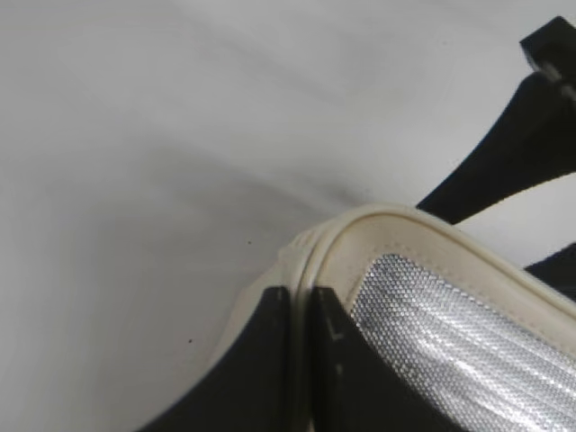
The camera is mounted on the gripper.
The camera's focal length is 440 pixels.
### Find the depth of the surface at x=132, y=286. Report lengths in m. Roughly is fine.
0.25

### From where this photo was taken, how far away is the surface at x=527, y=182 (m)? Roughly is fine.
0.17

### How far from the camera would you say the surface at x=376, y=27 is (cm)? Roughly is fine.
33

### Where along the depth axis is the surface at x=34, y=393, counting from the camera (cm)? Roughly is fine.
22

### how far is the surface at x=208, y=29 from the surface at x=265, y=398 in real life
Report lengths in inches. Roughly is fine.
11

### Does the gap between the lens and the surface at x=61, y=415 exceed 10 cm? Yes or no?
yes

